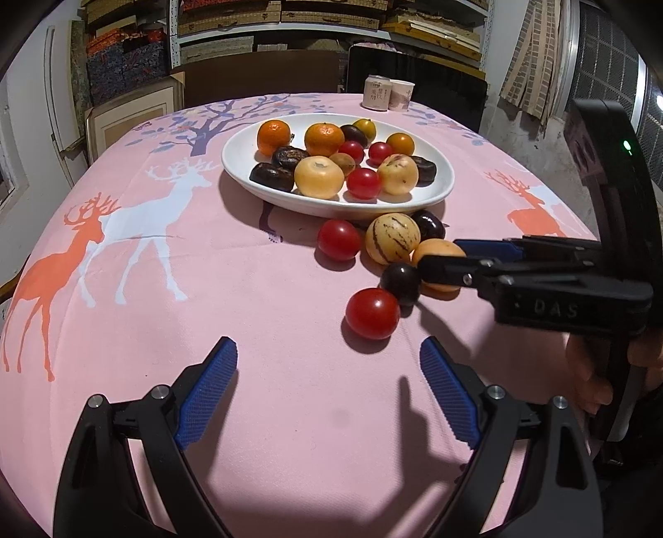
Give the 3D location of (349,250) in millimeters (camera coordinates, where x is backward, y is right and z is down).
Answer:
(-175, 15, -15)

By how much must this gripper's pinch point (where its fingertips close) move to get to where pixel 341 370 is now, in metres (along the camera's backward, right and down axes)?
(-0.003, 0.008, 0.020)

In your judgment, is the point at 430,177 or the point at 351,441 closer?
the point at 351,441

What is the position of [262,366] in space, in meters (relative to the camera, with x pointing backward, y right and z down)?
(-0.131, -0.036, 0.052)

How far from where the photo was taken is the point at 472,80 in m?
1.091

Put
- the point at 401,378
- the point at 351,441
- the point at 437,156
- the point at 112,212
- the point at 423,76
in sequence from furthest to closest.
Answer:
the point at 423,76, the point at 437,156, the point at 112,212, the point at 401,378, the point at 351,441

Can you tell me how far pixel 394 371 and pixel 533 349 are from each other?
12.3 cm

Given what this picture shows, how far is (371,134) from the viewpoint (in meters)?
0.302

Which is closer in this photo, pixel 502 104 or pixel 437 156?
pixel 437 156

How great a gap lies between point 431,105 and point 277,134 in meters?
1.471

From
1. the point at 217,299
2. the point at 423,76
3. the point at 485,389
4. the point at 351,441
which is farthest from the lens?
the point at 423,76

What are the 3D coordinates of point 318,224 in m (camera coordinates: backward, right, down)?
(-0.212, -0.008, -0.040)

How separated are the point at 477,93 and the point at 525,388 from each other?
1860mm

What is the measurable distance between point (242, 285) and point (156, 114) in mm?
1385

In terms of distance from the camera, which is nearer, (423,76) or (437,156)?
(437,156)

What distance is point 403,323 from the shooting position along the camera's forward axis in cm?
15.7

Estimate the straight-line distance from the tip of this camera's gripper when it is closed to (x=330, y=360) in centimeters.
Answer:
1.6

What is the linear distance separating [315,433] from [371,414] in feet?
0.100

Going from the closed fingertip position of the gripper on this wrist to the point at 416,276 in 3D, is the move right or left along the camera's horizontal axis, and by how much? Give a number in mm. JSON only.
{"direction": "right", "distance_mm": 55}

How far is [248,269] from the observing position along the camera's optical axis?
0.573 feet

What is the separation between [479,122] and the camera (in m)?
1.350

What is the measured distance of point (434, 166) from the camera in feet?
0.819

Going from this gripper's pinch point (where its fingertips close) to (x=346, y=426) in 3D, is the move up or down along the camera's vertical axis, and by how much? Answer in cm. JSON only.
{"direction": "down", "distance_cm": 4.3}

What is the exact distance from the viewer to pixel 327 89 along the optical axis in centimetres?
113.9

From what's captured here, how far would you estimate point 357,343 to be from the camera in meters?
0.146

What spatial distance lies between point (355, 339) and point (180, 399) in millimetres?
103

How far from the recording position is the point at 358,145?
25.8cm
